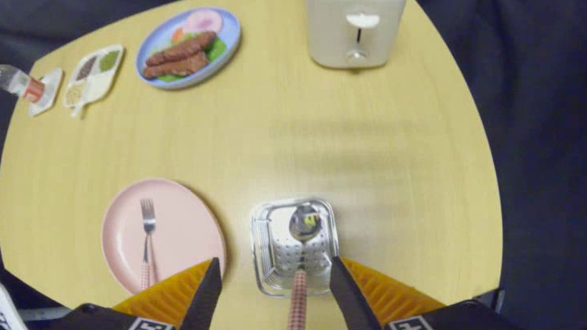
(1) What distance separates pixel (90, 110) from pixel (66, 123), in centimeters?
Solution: ~8.1 cm.
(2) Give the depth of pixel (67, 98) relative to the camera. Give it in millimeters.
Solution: ~376 mm.
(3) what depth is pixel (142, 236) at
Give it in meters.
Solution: ~0.318 m.
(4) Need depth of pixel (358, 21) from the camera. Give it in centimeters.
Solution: ~24.0 cm.
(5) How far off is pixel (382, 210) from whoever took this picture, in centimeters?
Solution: ~31.0 cm.
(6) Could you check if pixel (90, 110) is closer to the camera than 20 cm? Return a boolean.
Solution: False
